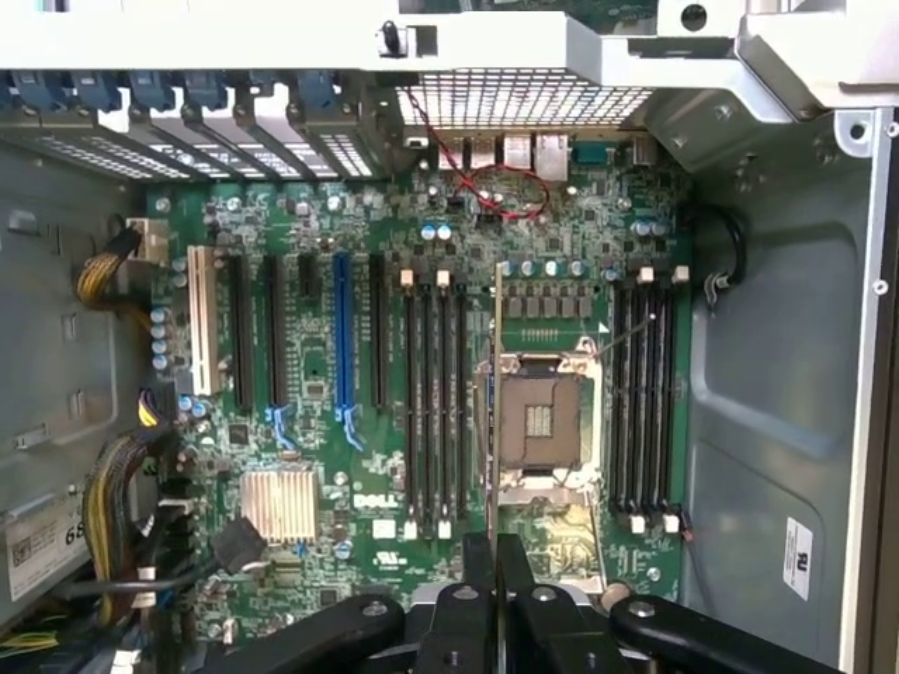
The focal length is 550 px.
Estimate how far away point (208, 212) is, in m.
0.324
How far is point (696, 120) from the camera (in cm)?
22.9
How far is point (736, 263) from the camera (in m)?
0.277
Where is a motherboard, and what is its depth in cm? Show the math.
Location: (408, 368)
Edge pixels: (180, 416), (687, 364)
Size in pixels = √((687 - 180)² + (416 - 364)²) = 510 px
Real size ≈ 30.4 cm
Distance from the camera = focal length · real size / size in pixels = 550 · 30.4 / 510 = 32.8 cm
